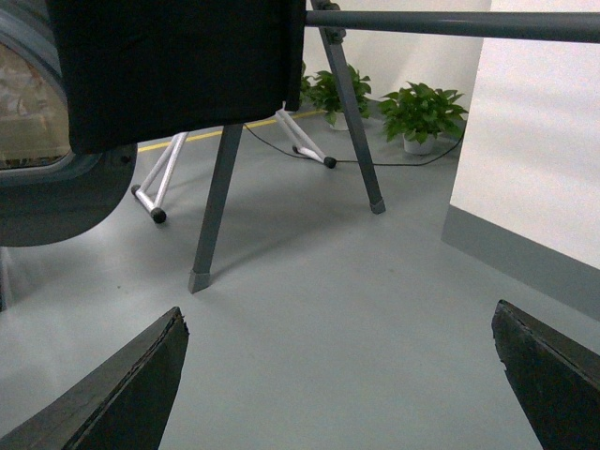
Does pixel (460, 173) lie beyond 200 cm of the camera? no
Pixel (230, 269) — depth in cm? Somewhere near 101.8 cm.
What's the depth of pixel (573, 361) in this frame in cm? That's 7.5 cm.
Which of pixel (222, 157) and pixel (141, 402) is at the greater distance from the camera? I think pixel (222, 157).
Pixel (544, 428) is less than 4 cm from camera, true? no
